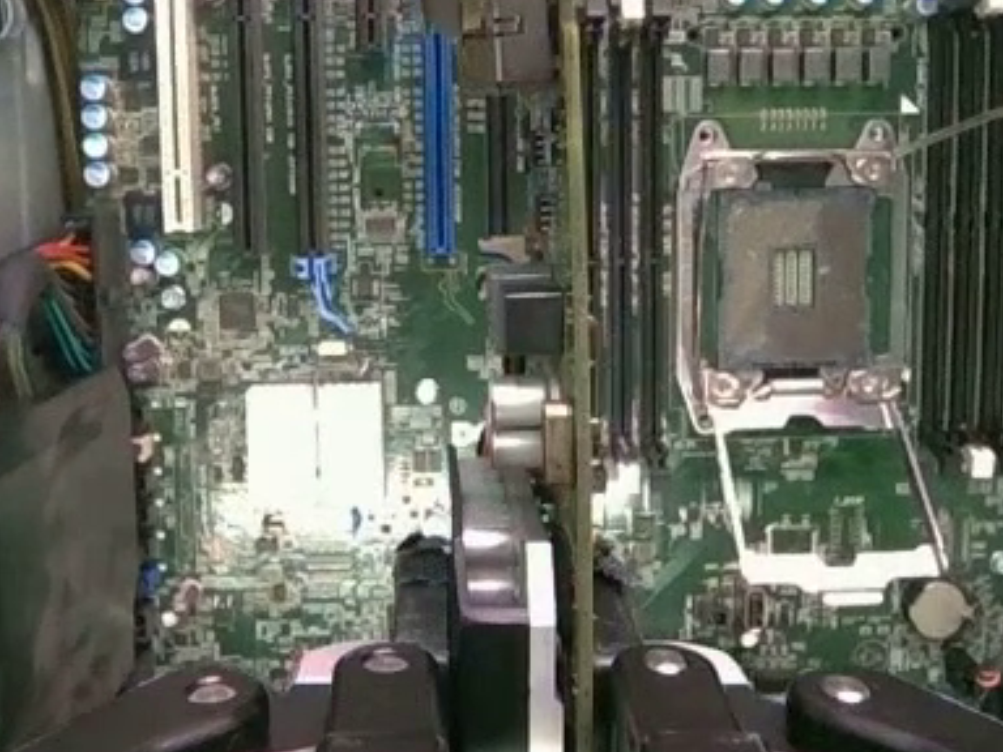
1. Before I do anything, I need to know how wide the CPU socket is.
Roughly 7.6 cm.
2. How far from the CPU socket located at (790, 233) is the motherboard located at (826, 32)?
Looks like 6.6 cm.
